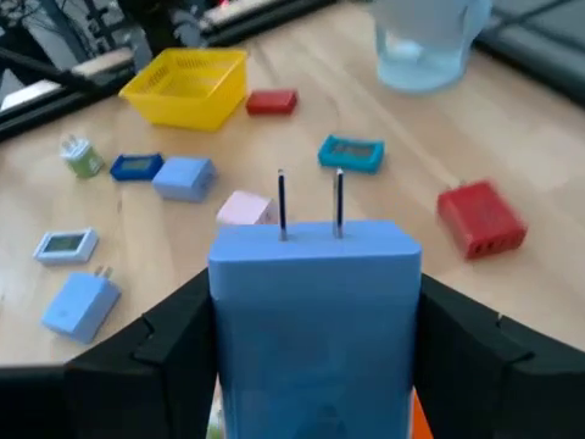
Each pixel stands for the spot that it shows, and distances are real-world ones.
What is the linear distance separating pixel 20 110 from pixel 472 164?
70.9 centimetres

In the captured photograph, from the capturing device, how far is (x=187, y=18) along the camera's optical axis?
24.62 inches

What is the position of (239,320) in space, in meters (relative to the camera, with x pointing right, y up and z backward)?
(-0.011, -0.021, -0.083)

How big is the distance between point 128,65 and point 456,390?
0.74 m

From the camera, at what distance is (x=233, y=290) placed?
0.266ft

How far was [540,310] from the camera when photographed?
0.29 meters

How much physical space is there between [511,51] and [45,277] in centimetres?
57.9

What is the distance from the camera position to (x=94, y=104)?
65.4cm

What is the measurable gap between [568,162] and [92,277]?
1.478 feet

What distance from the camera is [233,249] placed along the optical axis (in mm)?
88

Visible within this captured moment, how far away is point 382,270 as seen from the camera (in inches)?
3.18

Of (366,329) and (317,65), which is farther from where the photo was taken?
(317,65)

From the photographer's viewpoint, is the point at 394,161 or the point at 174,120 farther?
the point at 174,120

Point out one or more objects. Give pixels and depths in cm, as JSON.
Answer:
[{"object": "pale blue plug block", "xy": [313, 299], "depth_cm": 8.2}]

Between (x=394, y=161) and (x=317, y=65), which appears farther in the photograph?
(x=317, y=65)

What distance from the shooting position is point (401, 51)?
1.648 feet

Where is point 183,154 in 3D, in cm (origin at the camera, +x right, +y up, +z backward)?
(-14.1, 8.4, -50.3)

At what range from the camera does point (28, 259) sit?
44.0cm
